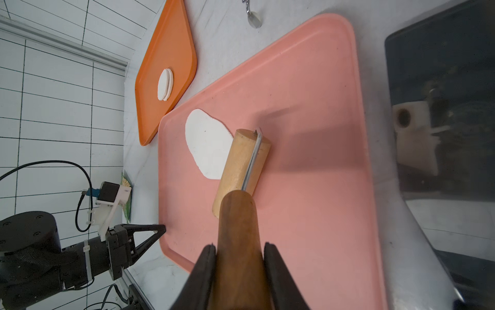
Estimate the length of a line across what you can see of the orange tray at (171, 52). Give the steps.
Physical span ≈ 31.6 cm
Opposite edges: (140, 142), (187, 18)
Span in the image = √((187 - 140)² + (142 - 18)²) = 133 px
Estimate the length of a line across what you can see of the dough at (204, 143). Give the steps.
Physical span ≈ 7.8 cm
Opposite edges: (198, 166), (213, 118)
Span in the image = √((213 - 198)² + (166 - 118)²) = 50 px
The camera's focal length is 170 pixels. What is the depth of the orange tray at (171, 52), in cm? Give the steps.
Depth = focal length × physical span / span in the image = 170 × 31.6 / 133 = 40.4 cm
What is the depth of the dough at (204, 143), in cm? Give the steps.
Depth = focal length × physical span / span in the image = 170 × 7.8 / 50 = 26.5 cm
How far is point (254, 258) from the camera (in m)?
0.073
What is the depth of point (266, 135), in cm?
19.4
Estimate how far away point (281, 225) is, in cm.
17.8
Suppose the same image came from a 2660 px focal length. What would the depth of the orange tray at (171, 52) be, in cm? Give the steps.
Depth = focal length × physical span / span in the image = 2660 × 31.6 / 133 = 632.0 cm
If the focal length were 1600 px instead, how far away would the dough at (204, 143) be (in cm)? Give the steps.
Depth = focal length × physical span / span in the image = 1600 × 7.8 / 50 = 249.6 cm
